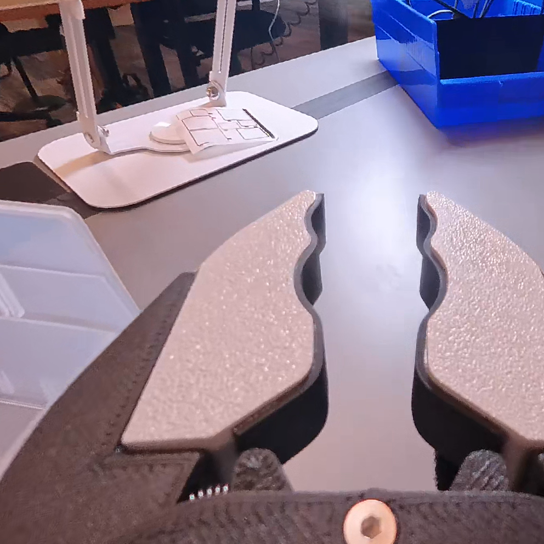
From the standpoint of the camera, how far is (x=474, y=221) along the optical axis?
10.2cm

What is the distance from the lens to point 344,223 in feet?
1.036

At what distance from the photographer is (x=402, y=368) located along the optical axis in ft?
0.712

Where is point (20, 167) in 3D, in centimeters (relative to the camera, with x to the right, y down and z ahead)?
(-20.9, -9.5, 44.3)

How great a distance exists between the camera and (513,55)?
0.484 metres

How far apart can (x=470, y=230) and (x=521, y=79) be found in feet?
1.212

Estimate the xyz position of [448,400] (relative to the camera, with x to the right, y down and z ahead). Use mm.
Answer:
(28, 20, 66)

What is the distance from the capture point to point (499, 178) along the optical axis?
1.091ft

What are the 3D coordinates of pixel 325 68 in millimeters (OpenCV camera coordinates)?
(81, -288, 598)

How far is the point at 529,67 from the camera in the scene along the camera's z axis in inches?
19.45

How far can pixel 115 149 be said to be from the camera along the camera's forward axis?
43.5 cm

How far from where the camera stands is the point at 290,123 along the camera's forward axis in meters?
0.452

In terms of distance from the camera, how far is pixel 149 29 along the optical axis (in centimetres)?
182.8

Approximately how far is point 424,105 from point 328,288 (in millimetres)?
280
